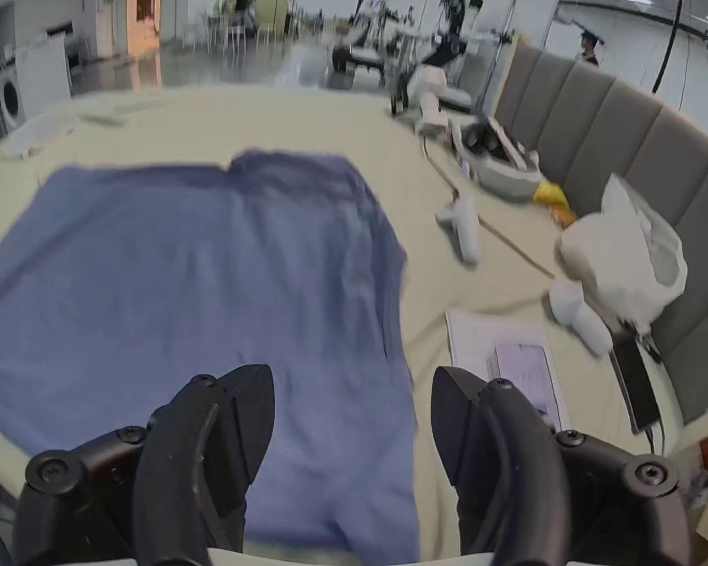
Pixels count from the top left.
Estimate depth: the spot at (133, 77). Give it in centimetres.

Its depth is about 247 centimetres.

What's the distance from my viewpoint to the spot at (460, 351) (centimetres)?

Around 30 centimetres.

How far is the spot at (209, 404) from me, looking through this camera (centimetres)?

Its depth is about 7 centimetres.

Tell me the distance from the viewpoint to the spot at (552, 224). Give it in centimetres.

52 centimetres from the camera.

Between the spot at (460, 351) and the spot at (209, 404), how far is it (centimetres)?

About 28 centimetres.

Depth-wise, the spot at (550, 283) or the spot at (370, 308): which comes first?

Going with the spot at (370, 308).

